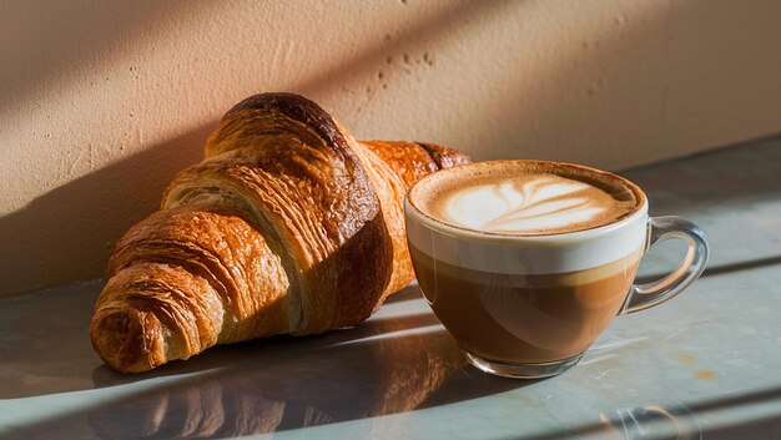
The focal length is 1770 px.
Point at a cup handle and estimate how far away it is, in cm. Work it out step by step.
Pixel: (679, 274)
Edge pixels: (639, 310), (693, 223)
Apparent span = √((693 − 639)² + (310 − 223)²) = 102 px
Real span ≈ 3.9 cm
Distance = focal length × real span ÷ apparent span = 1770 × 3.9 ÷ 102 = 67.7 cm
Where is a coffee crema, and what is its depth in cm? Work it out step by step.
Pixel: (527, 198)
Edge pixels: (409, 196), (641, 198)
Apparent span = √((641 − 409)² + (198 − 196)²) = 232 px
Real span ≈ 8.8 cm
Distance = focal length × real span ÷ apparent span = 1770 × 8.8 ÷ 232 = 67.1 cm
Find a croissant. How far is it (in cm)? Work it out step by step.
Pixel: (262, 236)
Edge pixels: (94, 337), (453, 150)
Apparent span = √((453 − 94)² + (337 − 150)²) = 405 px
Real span ≈ 15.7 cm
Distance = focal length × real span ÷ apparent span = 1770 × 15.7 ÷ 405 = 68.6 cm
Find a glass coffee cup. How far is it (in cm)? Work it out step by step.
Pixel: (537, 259)
Edge pixels: (412, 257), (706, 259)
Apparent span = √((706 − 412)² + (259 − 257)²) = 294 px
Real span ≈ 10.8 cm
Distance = focal length × real span ÷ apparent span = 1770 × 10.8 ÷ 294 = 65.0 cm
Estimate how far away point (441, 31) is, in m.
0.813
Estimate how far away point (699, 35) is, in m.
0.886
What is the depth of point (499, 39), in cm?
83.3
